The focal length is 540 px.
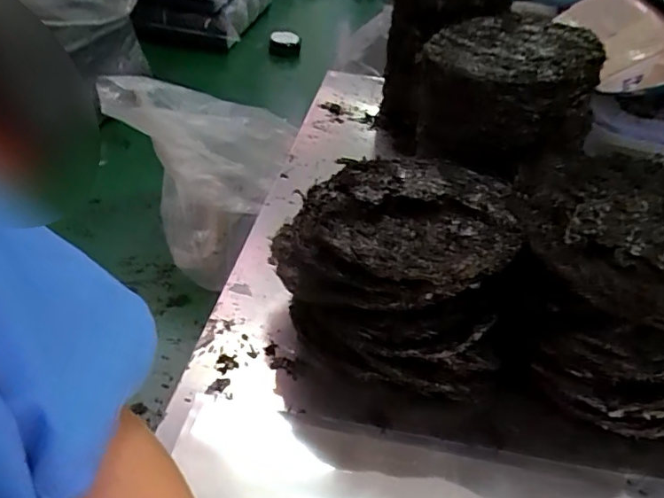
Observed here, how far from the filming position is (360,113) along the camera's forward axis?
1.00 meters

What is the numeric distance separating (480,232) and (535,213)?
4.8 centimetres

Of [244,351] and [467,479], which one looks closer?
[467,479]

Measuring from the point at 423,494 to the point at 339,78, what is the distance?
2.828ft

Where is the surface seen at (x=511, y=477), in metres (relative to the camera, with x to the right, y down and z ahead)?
(0.159, 0.202, 0.471)

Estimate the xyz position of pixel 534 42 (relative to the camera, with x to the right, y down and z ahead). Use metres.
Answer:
(0.230, -0.235, 0.606)

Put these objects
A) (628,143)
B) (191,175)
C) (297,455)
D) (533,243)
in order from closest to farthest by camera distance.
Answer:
(533,243) → (297,455) → (628,143) → (191,175)

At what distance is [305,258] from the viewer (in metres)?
0.48

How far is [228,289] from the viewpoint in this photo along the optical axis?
2.036 ft

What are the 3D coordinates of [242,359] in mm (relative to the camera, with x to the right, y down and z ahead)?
(-91, 112, 545)

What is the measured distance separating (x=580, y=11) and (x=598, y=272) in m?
0.72

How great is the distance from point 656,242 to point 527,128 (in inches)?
7.98

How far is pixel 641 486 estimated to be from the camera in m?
0.47

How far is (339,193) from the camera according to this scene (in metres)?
0.50

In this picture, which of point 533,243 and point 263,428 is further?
point 263,428

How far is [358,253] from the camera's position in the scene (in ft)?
1.46

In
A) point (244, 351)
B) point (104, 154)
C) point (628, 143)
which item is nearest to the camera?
point (244, 351)

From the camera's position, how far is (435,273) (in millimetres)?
423

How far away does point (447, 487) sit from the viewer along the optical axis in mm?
477

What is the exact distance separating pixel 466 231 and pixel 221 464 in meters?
0.30

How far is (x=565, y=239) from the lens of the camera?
42.8cm

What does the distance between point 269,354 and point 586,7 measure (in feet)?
2.65

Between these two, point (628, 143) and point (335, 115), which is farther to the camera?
point (335, 115)
